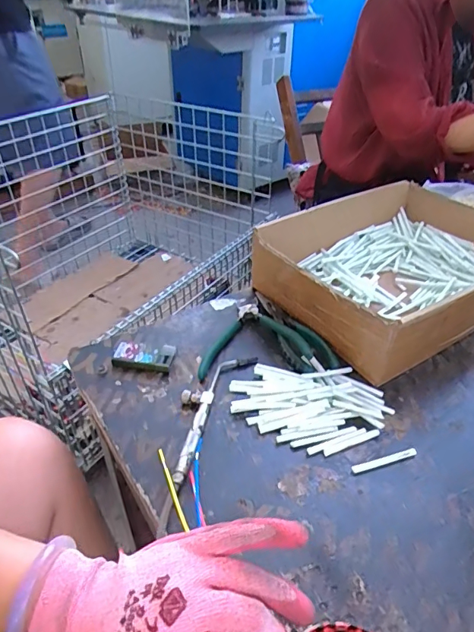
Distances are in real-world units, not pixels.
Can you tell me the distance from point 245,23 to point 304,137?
614mm

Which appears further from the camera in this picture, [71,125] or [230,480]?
[71,125]

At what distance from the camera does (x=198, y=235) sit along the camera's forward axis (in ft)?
4.841

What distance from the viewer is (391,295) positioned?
60.8 cm

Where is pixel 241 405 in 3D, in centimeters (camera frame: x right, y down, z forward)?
(0.5, 9.1, 46.2)

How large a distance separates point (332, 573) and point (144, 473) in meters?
0.174

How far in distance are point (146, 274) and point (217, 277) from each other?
1.428ft

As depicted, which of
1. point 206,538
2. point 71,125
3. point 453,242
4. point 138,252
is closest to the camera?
point 206,538

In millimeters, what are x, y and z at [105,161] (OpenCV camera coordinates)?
(-429, -506, 1484)

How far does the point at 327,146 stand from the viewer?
41.41 inches

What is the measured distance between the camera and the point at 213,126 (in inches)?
47.54

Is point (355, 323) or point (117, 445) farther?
point (355, 323)

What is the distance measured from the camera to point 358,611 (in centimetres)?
32.3

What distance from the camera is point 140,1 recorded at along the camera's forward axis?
1.929 meters

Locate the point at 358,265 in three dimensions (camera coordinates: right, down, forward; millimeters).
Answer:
(174, -72, 647)

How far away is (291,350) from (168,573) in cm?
30.6

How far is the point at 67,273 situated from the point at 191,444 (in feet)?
4.010

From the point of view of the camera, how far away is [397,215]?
0.717 metres

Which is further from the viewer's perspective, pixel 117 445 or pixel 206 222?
pixel 206 222

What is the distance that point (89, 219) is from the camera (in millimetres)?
1533

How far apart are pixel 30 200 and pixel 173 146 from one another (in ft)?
1.454

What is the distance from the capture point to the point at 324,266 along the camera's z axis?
0.632m

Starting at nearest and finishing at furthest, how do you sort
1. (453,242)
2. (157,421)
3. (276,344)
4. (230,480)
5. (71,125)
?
(230,480) < (157,421) < (276,344) < (453,242) < (71,125)
